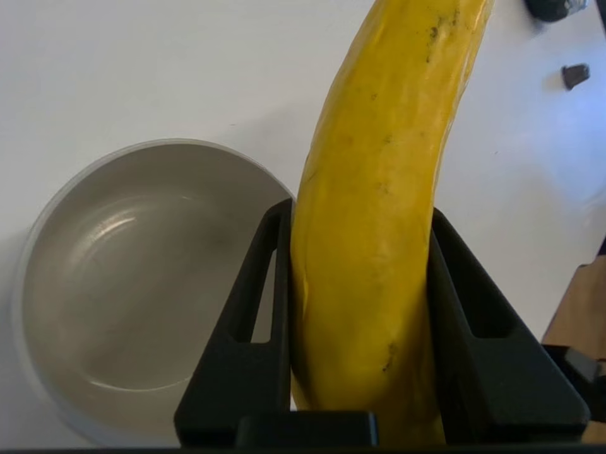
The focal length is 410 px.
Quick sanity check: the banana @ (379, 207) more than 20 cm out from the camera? No.
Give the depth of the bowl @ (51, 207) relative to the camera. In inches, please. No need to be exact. 5
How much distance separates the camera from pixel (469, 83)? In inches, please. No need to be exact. 15
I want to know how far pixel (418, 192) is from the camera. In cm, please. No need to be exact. 8
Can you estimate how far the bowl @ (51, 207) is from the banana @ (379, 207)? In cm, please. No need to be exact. 11
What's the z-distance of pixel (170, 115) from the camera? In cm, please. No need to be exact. 22
